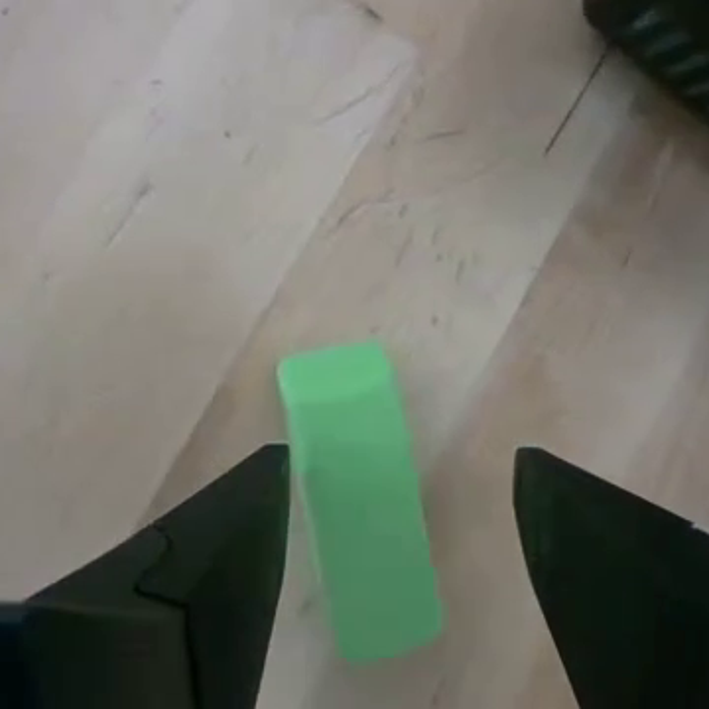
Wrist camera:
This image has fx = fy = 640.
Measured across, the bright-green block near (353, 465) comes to 2.2 cm.
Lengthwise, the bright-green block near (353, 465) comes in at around 6.1 cm.
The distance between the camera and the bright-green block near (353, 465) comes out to 12.3 cm.
